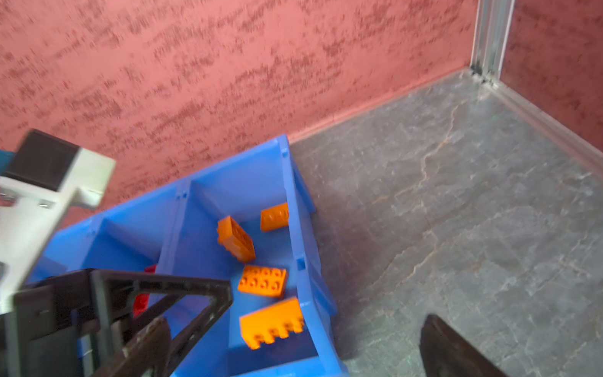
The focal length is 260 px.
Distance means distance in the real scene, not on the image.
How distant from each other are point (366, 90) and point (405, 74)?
7.5 cm

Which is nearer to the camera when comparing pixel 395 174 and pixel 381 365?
pixel 381 365

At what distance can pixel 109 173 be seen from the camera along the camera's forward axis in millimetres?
158

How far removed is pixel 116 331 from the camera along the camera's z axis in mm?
115

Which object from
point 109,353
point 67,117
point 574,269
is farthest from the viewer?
point 67,117

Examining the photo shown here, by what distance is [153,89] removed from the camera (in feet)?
1.38

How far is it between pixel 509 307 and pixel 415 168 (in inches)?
7.14

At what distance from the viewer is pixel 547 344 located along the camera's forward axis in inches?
8.72

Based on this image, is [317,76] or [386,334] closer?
[386,334]

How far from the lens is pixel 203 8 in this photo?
356 mm

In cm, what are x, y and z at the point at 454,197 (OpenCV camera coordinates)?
(18.7, 0.9, 32.3)

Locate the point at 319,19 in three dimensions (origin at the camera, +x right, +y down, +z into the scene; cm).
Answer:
(2.6, -24.1, 39.1)

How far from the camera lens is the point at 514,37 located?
0.41 m

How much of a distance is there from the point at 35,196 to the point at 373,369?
29.0 centimetres

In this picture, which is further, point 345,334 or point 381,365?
point 345,334

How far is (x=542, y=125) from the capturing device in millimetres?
339

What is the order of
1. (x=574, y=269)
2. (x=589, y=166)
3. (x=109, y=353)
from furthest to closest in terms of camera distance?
(x=589, y=166), (x=574, y=269), (x=109, y=353)

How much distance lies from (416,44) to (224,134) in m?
0.38

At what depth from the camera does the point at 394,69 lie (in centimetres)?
46.7

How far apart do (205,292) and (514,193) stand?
1.108 ft

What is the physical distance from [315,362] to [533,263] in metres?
0.23

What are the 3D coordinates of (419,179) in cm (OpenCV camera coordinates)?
(15.9, -1.2, 35.4)

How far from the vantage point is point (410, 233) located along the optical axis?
12.42 inches
